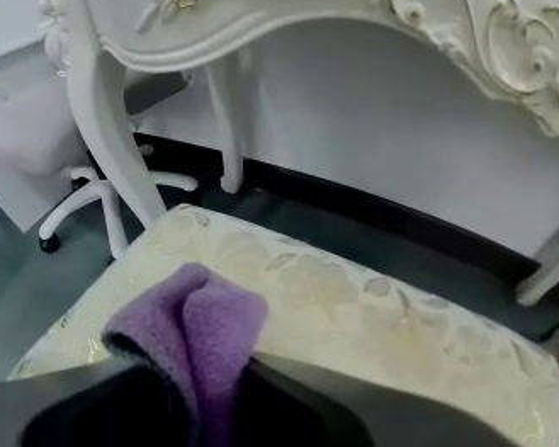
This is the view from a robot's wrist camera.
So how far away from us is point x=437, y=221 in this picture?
Maybe 26.5 inches.
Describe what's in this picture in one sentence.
A gripper holds a purple cloth over a cream floral-patterned seat, with an ornate white table, a white wall and a wheeled chair base behind it.
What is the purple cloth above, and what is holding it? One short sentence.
The purple cloth is held by the gripper above the cream floral seat.
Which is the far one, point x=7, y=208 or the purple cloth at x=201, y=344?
Point x=7, y=208, I'd say.
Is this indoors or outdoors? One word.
Indoors
